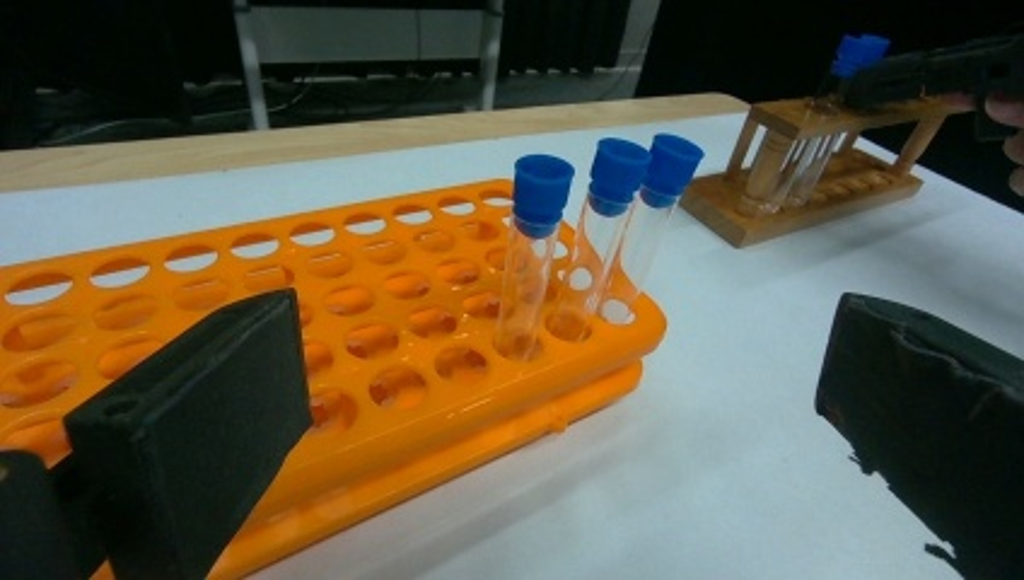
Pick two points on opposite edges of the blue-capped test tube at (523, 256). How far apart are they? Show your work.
True span ≈ 1.4 cm
Edge pixels: (506, 254), (552, 260)
Span in pixels = √((552 − 506)² + (260 − 254)²) = 46 px
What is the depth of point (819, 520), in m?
0.202
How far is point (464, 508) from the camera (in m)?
0.185
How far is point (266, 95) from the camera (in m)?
1.864
